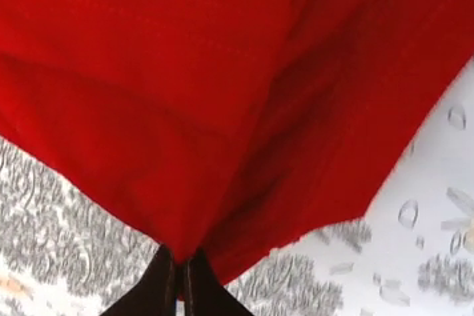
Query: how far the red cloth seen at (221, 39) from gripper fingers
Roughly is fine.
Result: 6 cm
